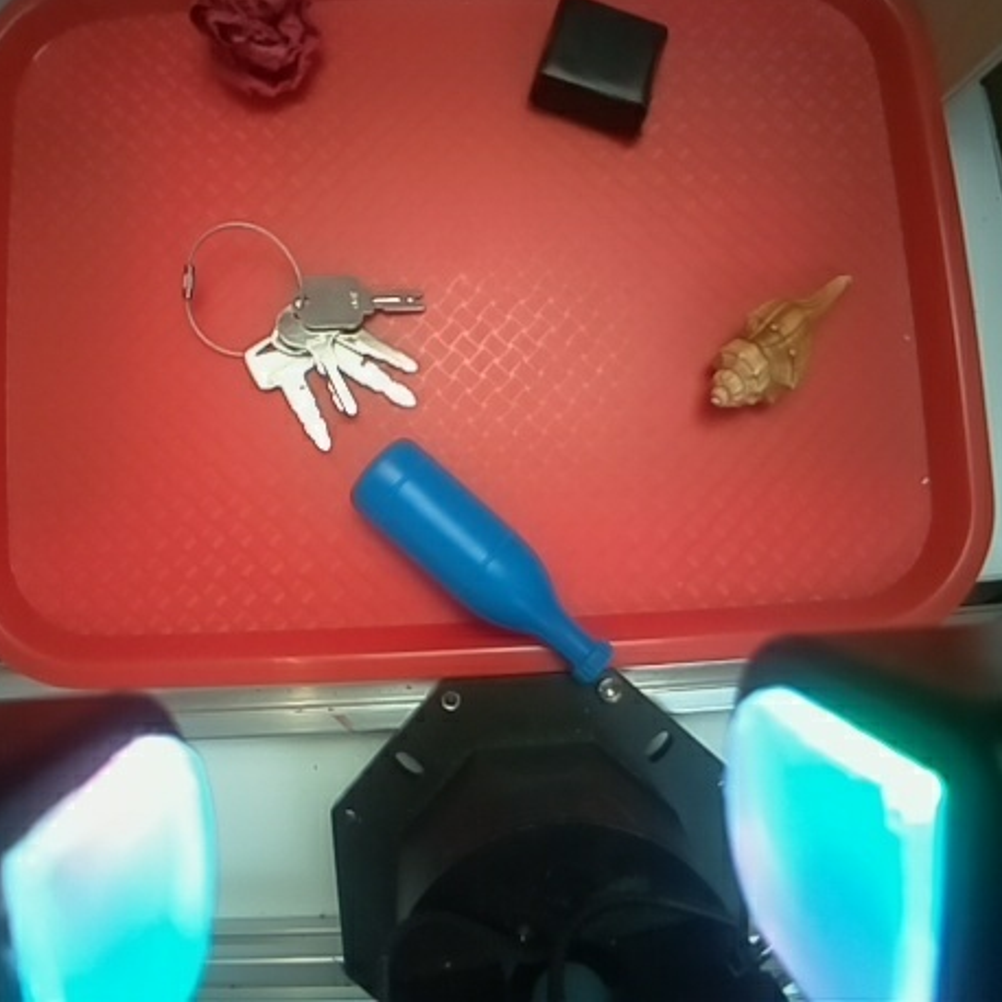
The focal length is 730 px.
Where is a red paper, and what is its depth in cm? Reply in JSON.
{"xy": [261, 27], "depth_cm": 28.1}
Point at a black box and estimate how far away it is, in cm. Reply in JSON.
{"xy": [600, 64], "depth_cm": 28.8}
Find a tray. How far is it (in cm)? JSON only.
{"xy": [33, 587], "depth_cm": 28.8}
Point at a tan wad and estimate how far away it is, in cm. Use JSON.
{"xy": [775, 346], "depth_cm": 26.5}
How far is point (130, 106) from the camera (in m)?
0.305
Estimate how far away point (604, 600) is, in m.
0.290
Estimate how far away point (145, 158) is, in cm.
30.4
